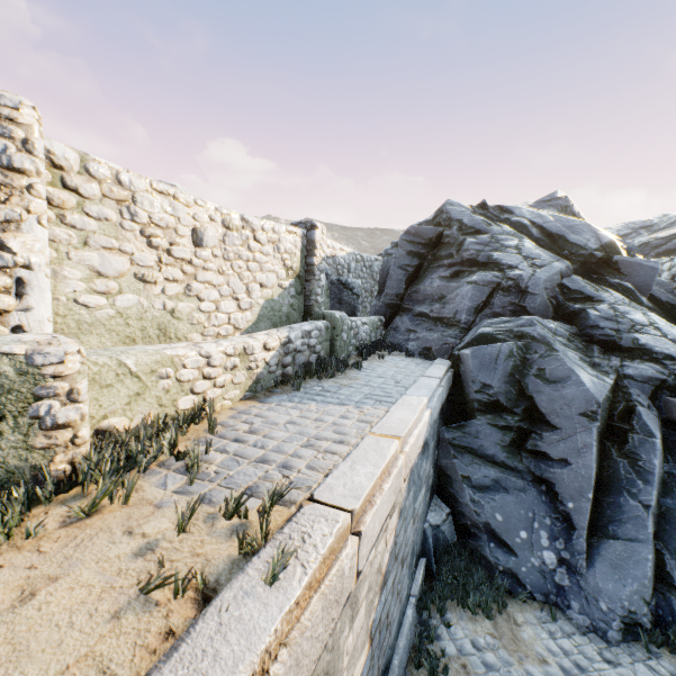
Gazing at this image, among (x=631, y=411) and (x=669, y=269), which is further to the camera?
(x=669, y=269)

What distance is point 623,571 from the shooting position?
18.2 ft

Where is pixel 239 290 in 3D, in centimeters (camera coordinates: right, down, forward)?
(-173, -83, 631)

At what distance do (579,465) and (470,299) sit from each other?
13.5 feet

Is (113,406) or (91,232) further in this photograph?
(91,232)

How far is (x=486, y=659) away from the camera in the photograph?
197 inches

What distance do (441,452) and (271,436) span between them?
4.69 metres

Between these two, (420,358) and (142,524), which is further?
(420,358)

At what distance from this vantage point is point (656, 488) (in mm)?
5871

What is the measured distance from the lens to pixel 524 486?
260 inches

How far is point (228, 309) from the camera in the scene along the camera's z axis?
241 inches

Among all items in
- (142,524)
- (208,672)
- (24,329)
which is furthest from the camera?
(24,329)

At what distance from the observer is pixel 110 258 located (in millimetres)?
4171

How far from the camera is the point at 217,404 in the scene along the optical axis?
190 inches

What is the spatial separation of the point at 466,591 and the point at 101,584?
19.4ft

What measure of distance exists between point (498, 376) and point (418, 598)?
4147mm

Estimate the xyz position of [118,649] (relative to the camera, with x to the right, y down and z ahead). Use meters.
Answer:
(-1.00, 1.43, 1.68)

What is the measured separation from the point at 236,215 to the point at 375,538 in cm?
527

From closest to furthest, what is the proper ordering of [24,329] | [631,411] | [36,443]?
1. [36,443]
2. [24,329]
3. [631,411]

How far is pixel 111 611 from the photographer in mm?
1866

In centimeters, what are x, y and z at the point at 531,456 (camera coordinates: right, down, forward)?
(367, 224, 681)

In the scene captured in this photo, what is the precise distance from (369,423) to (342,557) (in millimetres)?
2367

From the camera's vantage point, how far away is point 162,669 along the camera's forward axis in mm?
1474
